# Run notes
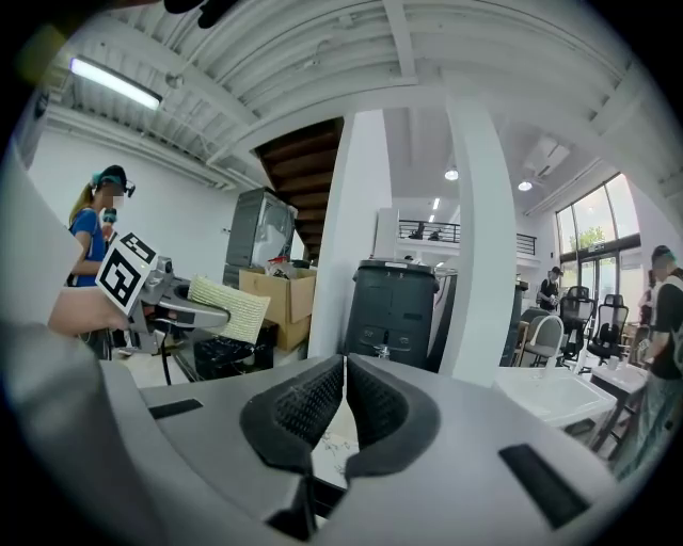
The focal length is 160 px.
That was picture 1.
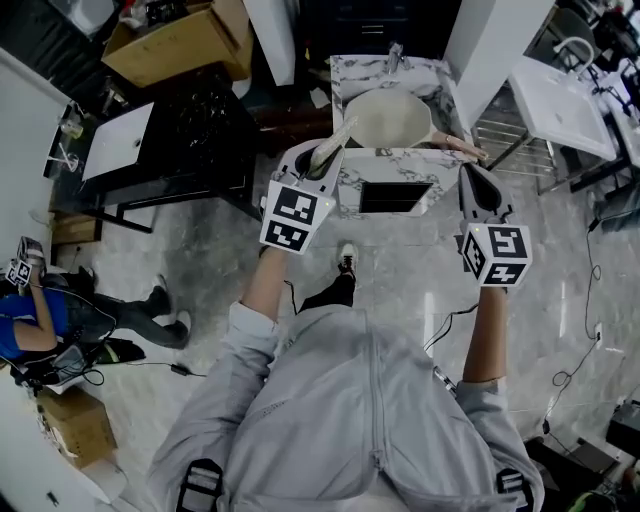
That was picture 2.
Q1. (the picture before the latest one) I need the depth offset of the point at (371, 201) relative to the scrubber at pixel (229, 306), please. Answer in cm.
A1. 172.1

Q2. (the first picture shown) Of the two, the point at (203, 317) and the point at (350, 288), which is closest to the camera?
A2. point at (203, 317)

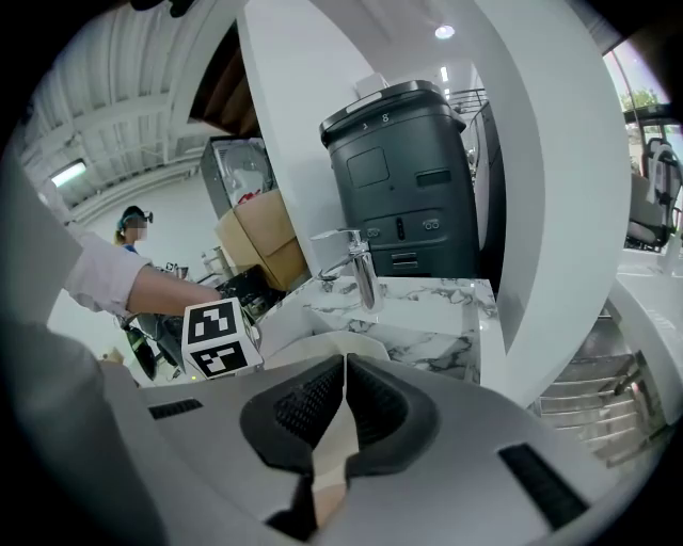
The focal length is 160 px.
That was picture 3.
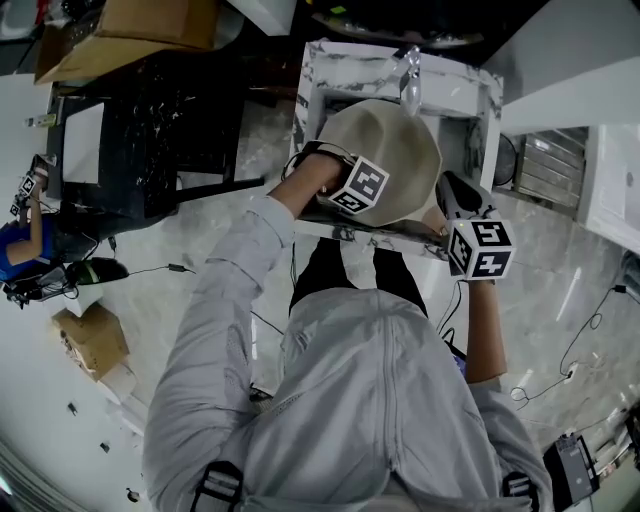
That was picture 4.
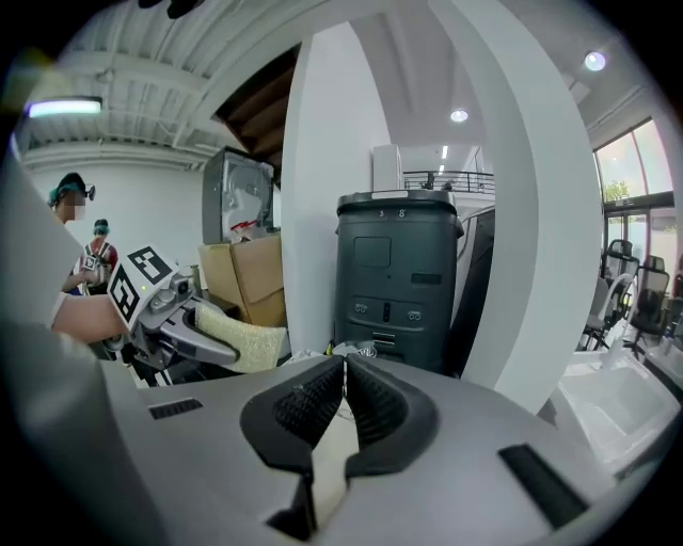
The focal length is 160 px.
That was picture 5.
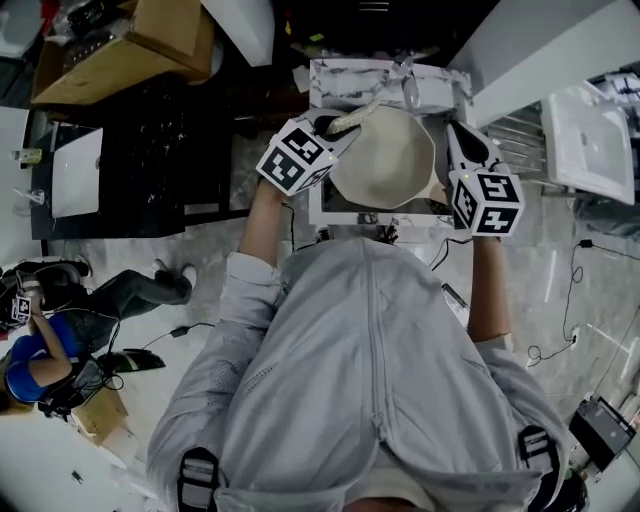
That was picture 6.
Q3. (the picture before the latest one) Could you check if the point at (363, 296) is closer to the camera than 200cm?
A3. yes

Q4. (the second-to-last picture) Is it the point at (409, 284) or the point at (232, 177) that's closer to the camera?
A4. point at (409, 284)

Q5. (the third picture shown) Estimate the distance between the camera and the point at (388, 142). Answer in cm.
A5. 46.8

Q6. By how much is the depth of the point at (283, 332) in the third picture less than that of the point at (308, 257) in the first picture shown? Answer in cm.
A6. 304.0

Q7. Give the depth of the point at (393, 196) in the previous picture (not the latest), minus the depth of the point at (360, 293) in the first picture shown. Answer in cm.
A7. -56.9

